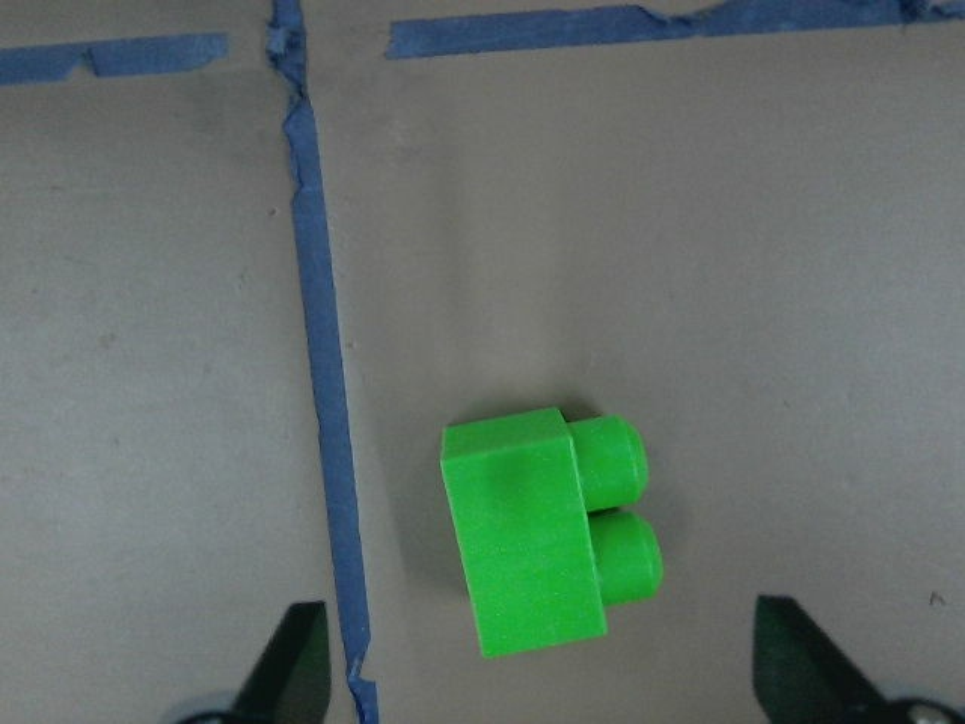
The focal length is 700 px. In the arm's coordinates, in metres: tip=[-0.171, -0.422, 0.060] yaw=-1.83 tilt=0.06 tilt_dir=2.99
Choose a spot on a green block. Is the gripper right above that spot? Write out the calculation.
Green block: at (536, 545)
Going straight down, the gripper lands at: (528, 550)
Error right in the image ≈ 0.003 m
Error up in the image ≈ 0.002 m
Image right, in the arm's axes = (cos(yaw), sin(yaw)) = (cos(-1.83), sin(-1.83)) = (-0.256, -0.967)
Image up, in the arm's axes = (-sin(yaw), cos(yaw)) = (0.967, -0.256)
Move = error right × image right + error up × image up = 0.003 × (-0.256, -0.967) + 0.002 × (0.967, -0.256) = (0.001, -0.003) m
Target = tip + move = (-0.171, -0.422) + (0.001, -0.003) = (-0.170, -0.425) m
Length of the move = √(0.001² + (-0.003)²) = 0.003 m
Lined up (within 0.02 m)? 0.003 < 0.02, so yes
